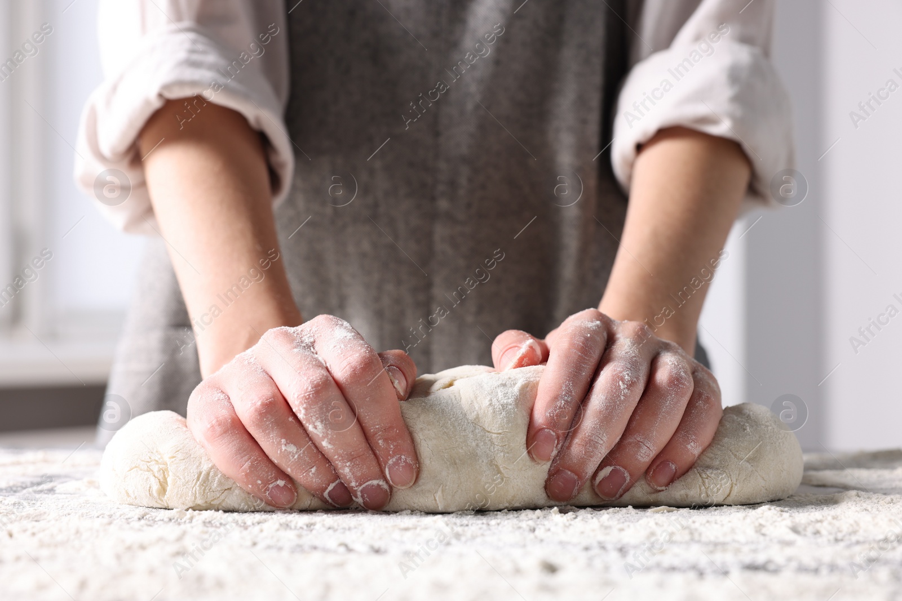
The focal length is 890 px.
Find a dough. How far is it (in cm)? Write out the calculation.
Location: (463, 458)
Edges: (106, 458), (798, 452)
Size in the image = √((798 - 106)² + (458 - 452)²) = 692 px
Physical size ≈ 29.5 cm
Depth = focal length · physical size / size in the image = 890 · 29.5 / 692 = 37.9 cm
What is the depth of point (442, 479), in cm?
37.1
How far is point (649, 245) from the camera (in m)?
0.471
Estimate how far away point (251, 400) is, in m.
0.353
